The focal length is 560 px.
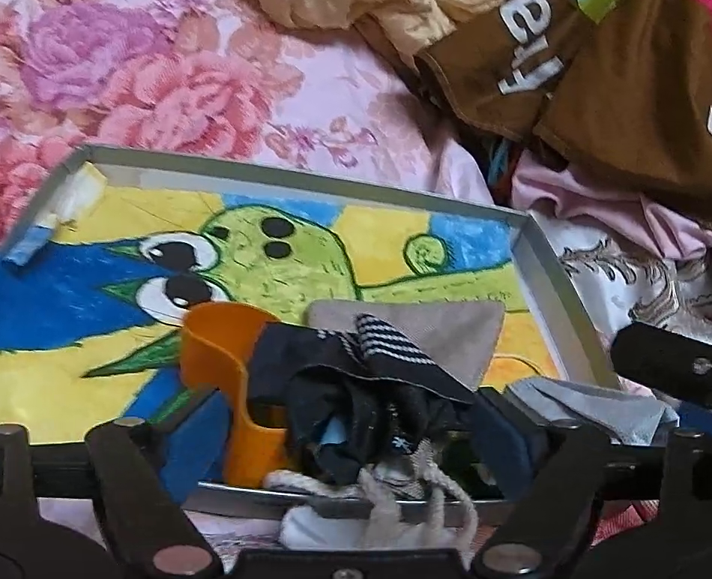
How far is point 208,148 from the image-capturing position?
42.8 centimetres

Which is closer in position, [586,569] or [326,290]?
[586,569]

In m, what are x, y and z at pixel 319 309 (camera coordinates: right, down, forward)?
(-0.021, 0.012, 0.325)

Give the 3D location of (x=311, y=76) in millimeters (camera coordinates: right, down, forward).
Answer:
(-41, -197, 496)

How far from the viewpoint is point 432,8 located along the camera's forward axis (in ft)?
1.614

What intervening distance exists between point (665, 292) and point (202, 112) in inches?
15.44

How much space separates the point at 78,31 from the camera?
40.6 centimetres

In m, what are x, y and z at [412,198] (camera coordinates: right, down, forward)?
(0.043, -0.069, 0.426)

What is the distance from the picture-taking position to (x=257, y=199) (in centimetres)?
40.8

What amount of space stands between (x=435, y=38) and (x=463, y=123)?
0.089 metres

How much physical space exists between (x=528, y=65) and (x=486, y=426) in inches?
18.46

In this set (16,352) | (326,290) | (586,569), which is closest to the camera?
(586,569)

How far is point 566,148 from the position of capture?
0.423 metres

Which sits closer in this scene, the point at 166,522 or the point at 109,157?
the point at 166,522

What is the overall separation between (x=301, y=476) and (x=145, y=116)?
1.113ft

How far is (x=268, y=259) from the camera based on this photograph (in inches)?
14.55

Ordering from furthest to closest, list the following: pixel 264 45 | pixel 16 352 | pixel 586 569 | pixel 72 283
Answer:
1. pixel 264 45
2. pixel 72 283
3. pixel 16 352
4. pixel 586 569

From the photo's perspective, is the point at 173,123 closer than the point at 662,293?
No

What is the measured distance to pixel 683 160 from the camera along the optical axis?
37.8 cm

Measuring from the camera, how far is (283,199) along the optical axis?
41.4cm

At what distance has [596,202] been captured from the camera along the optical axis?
1.459 feet

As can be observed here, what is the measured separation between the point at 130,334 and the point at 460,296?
0.218m

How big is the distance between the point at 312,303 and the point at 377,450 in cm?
14.0
